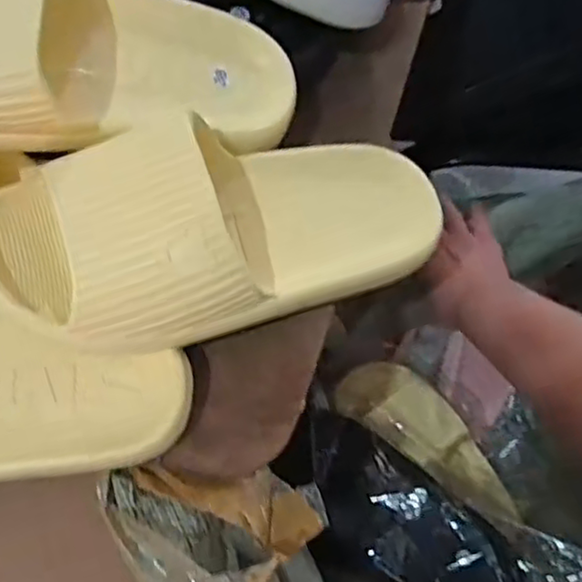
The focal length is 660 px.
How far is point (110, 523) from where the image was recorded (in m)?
0.329

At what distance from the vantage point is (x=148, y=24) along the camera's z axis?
372 mm

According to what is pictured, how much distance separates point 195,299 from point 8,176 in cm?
11.9

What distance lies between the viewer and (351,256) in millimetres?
371

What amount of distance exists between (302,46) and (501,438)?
1.704 feet

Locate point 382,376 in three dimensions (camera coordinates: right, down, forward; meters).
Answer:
(0.095, 0.096, 0.747)

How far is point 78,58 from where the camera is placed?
0.322 m

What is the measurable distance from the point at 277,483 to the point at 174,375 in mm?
94

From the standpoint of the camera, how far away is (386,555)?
570 millimetres

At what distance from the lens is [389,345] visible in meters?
0.753

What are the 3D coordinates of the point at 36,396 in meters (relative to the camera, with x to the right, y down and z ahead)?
(-0.136, 0.056, 0.330)

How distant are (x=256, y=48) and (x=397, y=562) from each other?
0.423m

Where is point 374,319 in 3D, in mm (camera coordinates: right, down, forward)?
(70, 28, 612)

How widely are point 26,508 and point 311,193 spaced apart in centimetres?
23.5

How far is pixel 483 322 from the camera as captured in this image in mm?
522

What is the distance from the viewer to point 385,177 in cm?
39.8

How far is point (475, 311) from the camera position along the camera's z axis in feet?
1.745
